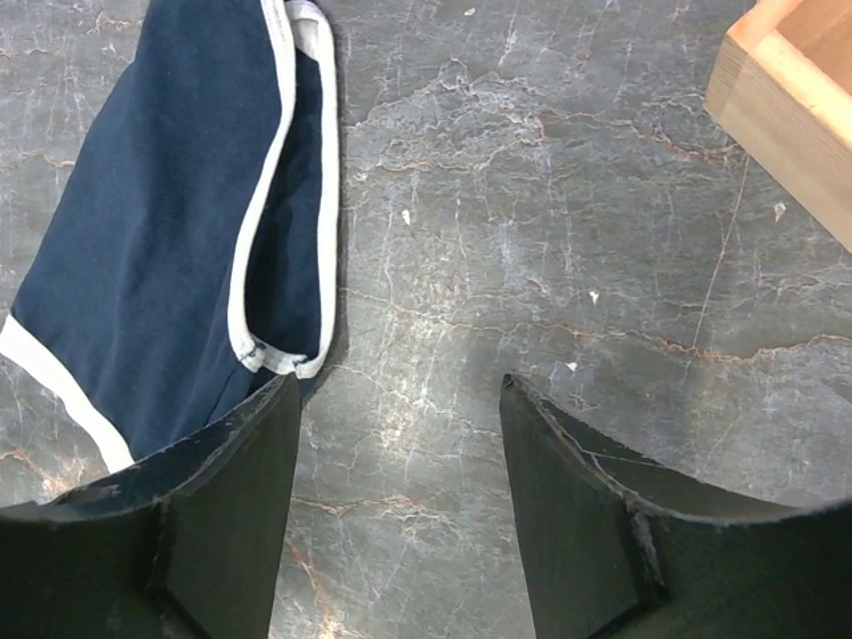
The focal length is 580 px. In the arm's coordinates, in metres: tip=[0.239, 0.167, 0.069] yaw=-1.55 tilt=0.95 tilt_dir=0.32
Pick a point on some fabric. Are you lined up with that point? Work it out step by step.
Fabric: pixel (175, 300)
Spot straight below the gripper: (466, 368)
Error right in the image ≈ -0.122 m
Error up in the image ≈ 0.026 m
Image right, in the arm's axes = (cos(yaw), sin(yaw)) = (cos(-1.55), sin(-1.55)) = (0.021, -1.000)
Image up, in the arm's axes = (-sin(yaw), cos(yaw)) = (1.000, 0.021)
Move = error right · image right + error up · image up = -0.122 · (0.021, -1.000) + 0.026 · (1.000, 0.021) = (0.023, 0.123) m
New position = tip + move = (0.239, 0.167) + (0.023, 0.123) = (0.262, 0.290) m
Length of the move = √(0.023² + 0.123²) = 0.125 m
Lined up (within 0.02 m)? 0.125 ≥ 0.02, so no
